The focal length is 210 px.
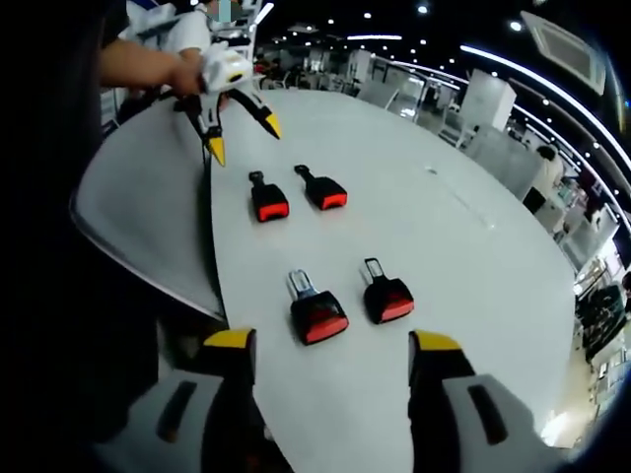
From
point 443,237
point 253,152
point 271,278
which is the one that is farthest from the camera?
point 253,152

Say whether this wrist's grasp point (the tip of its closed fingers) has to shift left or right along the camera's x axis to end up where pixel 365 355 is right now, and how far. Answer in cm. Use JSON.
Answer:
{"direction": "right", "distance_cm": 4.3}

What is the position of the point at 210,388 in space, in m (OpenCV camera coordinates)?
(-0.040, 0.053, 0.053)

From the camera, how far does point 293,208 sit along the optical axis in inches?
13.39

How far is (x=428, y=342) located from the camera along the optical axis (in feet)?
0.259

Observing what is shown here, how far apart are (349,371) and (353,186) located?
0.339 meters

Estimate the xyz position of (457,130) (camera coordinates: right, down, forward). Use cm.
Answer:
(196.1, -160.2, 222.6)

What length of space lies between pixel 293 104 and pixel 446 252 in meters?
1.036

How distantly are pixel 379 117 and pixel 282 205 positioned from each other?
1032mm

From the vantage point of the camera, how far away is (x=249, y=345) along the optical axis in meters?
0.089

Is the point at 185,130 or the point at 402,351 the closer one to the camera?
the point at 402,351

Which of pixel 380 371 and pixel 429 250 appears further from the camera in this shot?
pixel 429 250

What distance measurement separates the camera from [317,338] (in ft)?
0.630

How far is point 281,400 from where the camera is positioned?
0.506 ft

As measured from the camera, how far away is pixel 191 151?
14.35 inches

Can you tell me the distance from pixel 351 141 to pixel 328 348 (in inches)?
23.87

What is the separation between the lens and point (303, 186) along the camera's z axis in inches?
15.31

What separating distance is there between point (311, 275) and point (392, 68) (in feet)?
20.149

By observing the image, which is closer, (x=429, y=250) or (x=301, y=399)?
(x=301, y=399)

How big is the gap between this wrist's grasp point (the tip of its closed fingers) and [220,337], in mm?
67

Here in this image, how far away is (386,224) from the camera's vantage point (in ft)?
1.150

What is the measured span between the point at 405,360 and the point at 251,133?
676 millimetres

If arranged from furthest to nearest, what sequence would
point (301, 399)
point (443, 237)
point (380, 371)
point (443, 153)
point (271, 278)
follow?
1. point (443, 153)
2. point (443, 237)
3. point (271, 278)
4. point (380, 371)
5. point (301, 399)

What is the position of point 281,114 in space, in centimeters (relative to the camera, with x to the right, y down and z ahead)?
(-17.1, -53.3, 75.2)

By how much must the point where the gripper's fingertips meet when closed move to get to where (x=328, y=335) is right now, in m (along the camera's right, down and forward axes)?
(0.003, 0.034, 0.071)

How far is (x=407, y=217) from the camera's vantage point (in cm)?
37.6

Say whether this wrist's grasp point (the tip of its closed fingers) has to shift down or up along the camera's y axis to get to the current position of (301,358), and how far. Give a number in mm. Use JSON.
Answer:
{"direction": "down", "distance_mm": 57}
